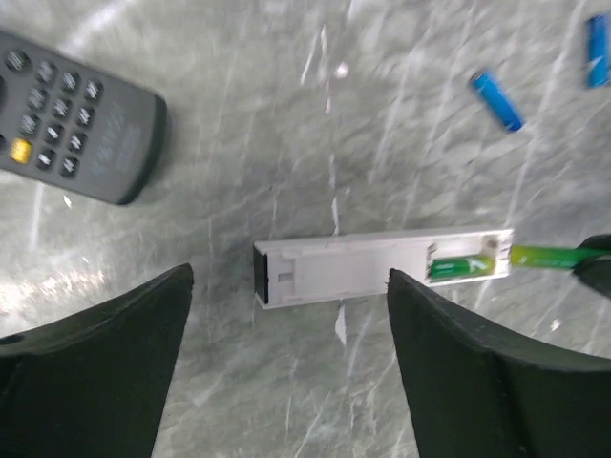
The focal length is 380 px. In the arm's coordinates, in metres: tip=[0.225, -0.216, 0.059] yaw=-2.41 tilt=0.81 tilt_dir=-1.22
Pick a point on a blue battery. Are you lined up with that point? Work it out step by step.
Blue battery: at (484, 83)
Spot straight below the gripper: (272, 262)
Gap right in the image ≈ 0.126 m
Gap up in the image ≈ 0.092 m
Image right, in the arm's axes = (cos(yaw), sin(yaw)) = (cos(-2.41), sin(-2.41)) = (-0.744, -0.668)
Image up, in the arm's axes = (-sin(yaw), cos(yaw)) = (0.668, -0.744)
Move = gap right × image right + gap up × image up = 0.126 × (-0.744, -0.668) + 0.092 × (0.668, -0.744) = (-0.032, -0.153) m
Goal = tip + move = (0.225, -0.216) + (-0.032, -0.153) = (0.193, -0.369) m
Length of the move = √((-0.032)² + (-0.153)²) = 0.156 m
Lined up (within 0.02 m)? 0.156 ≥ 0.02, so no
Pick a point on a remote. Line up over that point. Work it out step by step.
Remote: at (83, 133)
Spot straight below the gripper: (272, 262)
Gap right in the image ≈ -0.073 m
Gap up in the image ≈ 0.053 m
Image right, in the arm's axes = (cos(yaw), sin(yaw)) = (cos(-2.41), sin(-2.41)) = (-0.744, -0.668)
Image up, in the arm's axes = (-sin(yaw), cos(yaw)) = (0.668, -0.744)
Move = gap right × image right + gap up × image up = -0.073 × (-0.744, -0.668) + 0.053 × (0.668, -0.744) = (0.090, 0.009) m
Goal = tip + move = (0.225, -0.216) + (0.090, 0.009) = (0.315, -0.207) m
Length of the move = √(0.090² + 0.009²) = 0.090 m
Lined up to begin with (within 0.02 m)? 0.090 ≥ 0.02, so no
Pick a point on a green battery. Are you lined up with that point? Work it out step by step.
Green battery: at (470, 266)
Spot straight below the gripper: (272, 262)
Gap right in the image ≈ 0.116 m
Gap up in the image ≈ -0.010 m
Image right, in the arm's axes = (cos(yaw), sin(yaw)) = (cos(-2.41), sin(-2.41)) = (-0.744, -0.668)
Image up, in the arm's axes = (-sin(yaw), cos(yaw)) = (0.668, -0.744)
Move = gap right × image right + gap up × image up = 0.116 × (-0.744, -0.668) + (-0.010) × (0.668, -0.744) = (-0.093, -0.070) m
Goal = tip + move = (0.225, -0.216) + (-0.093, -0.070) = (0.132, -0.286) m
Length of the move = √((-0.093)² + (-0.070)²) = 0.116 m
Lined up (within 0.02 m)? 0.116 ≥ 0.02, so no
